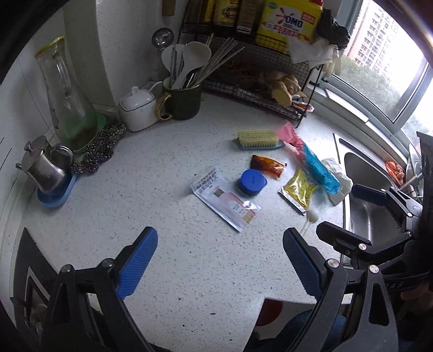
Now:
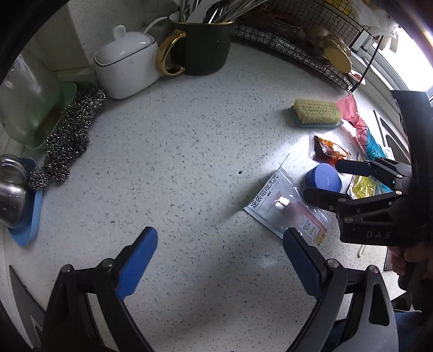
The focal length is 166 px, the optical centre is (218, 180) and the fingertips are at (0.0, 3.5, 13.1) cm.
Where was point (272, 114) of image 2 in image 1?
[222, 142]
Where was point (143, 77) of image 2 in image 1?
[147, 120]
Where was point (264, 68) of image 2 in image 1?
[226, 112]
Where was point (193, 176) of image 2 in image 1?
[168, 175]
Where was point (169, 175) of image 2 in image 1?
[156, 174]
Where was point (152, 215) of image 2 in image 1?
[144, 192]
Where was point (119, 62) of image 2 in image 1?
[135, 110]
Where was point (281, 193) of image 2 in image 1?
[218, 186]
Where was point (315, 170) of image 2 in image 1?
[244, 173]
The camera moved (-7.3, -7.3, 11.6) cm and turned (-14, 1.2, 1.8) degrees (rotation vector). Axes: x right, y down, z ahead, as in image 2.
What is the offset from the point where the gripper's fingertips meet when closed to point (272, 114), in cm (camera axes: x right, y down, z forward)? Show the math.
Match in image 1: (222, 142)
Lens distortion: too large to triangulate
Estimated depth ≈ 19.8 cm
Right of the camera ≈ 7.1 cm
Down from the camera ≈ -8.7 cm
Offset = (right, down, depth) - fingertips = (7.1, -8.7, 19.8) - (0.0, 3.5, 13.1) = (7.1, -12.2, 6.7) cm
Between the fingers? no
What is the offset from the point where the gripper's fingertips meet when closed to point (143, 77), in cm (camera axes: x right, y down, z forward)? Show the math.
Match in image 1: (147, 120)
Lens distortion: too large to triangulate
Estimated depth ≈ 16.0 cm
Right of the camera ≈ -9.3 cm
Down from the camera ≈ -12.7 cm
Offset = (right, down, depth) - fingertips = (-9.3, -12.7, 16.0) - (0.0, 3.5, 13.1) = (-9.3, -16.2, 2.9) cm
Between the fingers? no
